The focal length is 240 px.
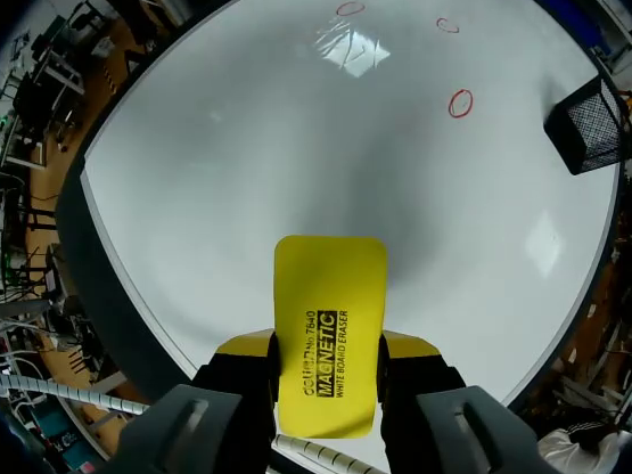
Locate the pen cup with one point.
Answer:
(588, 124)

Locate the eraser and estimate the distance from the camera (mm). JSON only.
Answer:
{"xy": [330, 333], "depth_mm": 90}

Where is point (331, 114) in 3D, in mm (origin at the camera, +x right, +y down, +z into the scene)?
(12, -97, 174)

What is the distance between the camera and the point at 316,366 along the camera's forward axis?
0.09m

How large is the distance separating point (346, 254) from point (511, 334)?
0.641 ft

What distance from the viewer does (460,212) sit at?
16.2 cm

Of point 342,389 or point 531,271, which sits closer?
point 342,389

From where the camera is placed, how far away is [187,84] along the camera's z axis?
0.19 meters

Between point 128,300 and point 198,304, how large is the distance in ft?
0.33

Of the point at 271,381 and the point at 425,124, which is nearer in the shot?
the point at 271,381

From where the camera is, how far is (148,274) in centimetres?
18.8

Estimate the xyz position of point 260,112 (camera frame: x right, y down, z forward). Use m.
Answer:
(-0.048, -0.105, 0.180)

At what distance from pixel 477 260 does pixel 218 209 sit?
0.21 m

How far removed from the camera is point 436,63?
164 millimetres

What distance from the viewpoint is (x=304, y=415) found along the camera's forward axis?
0.285 ft

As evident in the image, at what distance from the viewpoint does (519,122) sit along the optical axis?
15.4 cm

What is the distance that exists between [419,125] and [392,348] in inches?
6.53

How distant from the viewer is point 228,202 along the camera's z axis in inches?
7.11
